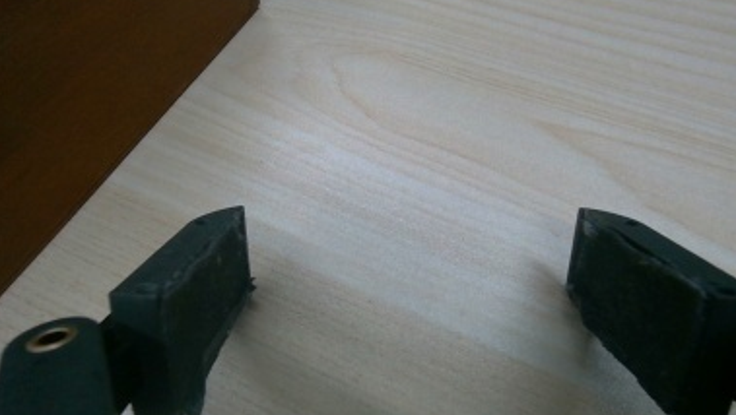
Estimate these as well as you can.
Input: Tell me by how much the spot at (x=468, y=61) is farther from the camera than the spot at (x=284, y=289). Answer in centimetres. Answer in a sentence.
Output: The difference in camera distance, the spot at (x=468, y=61) minus the spot at (x=284, y=289), is 4 centimetres.
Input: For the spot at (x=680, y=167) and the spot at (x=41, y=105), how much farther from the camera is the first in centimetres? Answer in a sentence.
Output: The additional distance from the camera to the spot at (x=680, y=167), beyond the spot at (x=41, y=105), is 2 centimetres.
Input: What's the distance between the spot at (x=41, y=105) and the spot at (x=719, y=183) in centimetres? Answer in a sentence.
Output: The distance of the spot at (x=41, y=105) from the spot at (x=719, y=183) is about 17 centimetres.
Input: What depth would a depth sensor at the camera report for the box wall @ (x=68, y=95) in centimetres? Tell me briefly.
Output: The depth of the box wall @ (x=68, y=95) is 10 centimetres.
